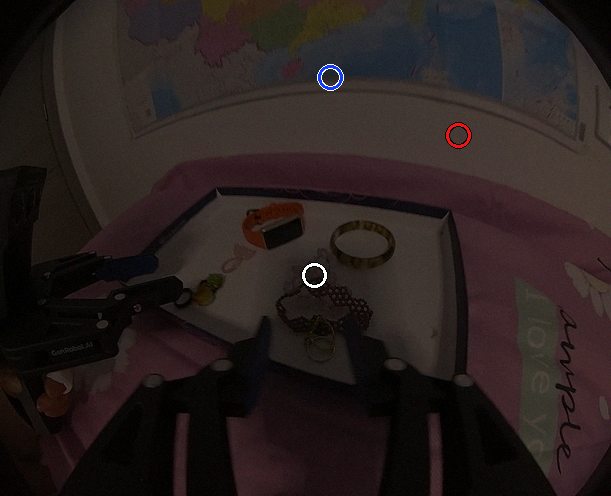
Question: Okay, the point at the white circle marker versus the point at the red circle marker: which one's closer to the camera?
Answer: The point at the white circle marker.

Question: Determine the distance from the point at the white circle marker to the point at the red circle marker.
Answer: 10.0 in.

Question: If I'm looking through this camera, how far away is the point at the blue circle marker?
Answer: 9.2 in.

